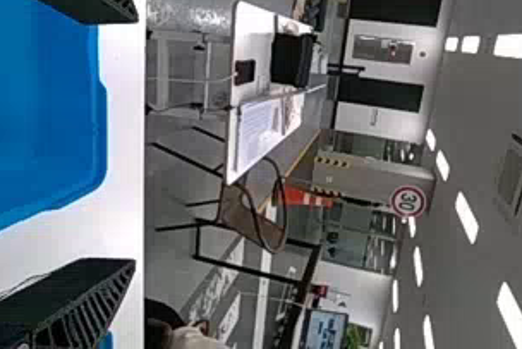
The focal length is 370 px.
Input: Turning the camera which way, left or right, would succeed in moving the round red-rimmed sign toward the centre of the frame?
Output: Right.
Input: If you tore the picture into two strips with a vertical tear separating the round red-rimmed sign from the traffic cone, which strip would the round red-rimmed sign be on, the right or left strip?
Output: Right.
